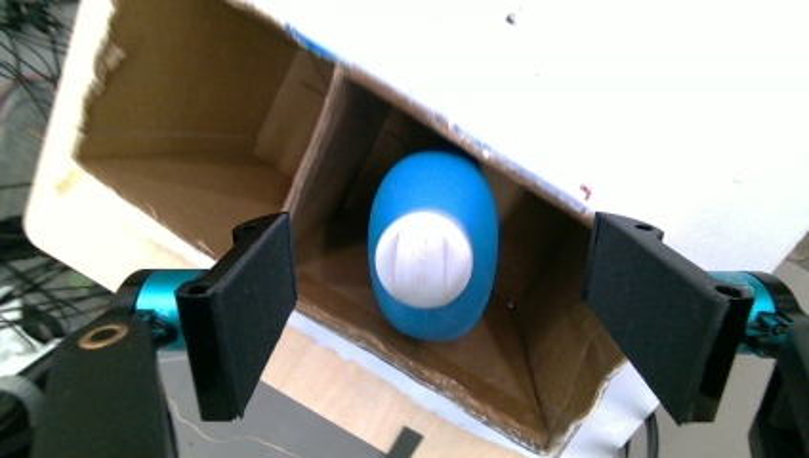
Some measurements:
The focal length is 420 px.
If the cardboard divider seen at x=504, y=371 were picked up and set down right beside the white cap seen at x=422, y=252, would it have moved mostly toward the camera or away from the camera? toward the camera
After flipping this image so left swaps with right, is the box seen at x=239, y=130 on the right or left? right
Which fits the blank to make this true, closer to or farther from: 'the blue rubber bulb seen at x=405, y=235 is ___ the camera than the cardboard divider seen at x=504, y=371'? closer to
